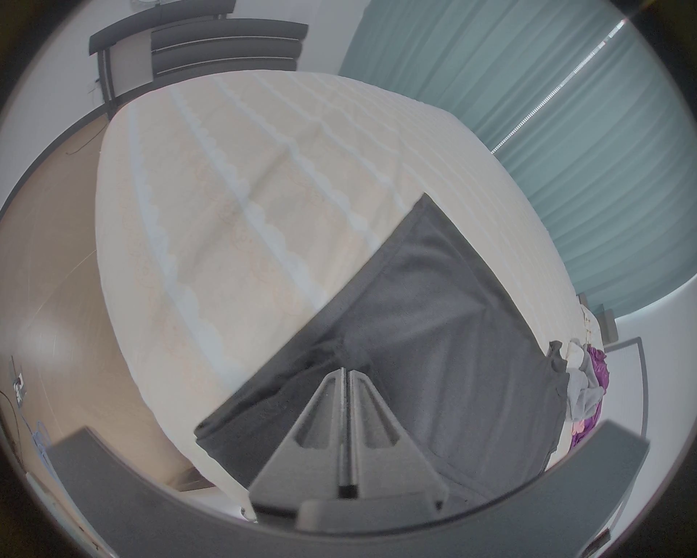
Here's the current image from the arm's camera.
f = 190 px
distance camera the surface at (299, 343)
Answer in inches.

Roughly 4.6 inches.

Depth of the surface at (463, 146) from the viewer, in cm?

Roughly 49.1 centimetres.

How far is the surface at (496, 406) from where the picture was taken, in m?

Roughly 0.154 metres.

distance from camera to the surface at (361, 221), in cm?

Roughly 17.4 centimetres.

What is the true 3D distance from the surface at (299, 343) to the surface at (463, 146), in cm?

Roughly 75.0 centimetres.

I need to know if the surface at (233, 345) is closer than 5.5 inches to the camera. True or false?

True.

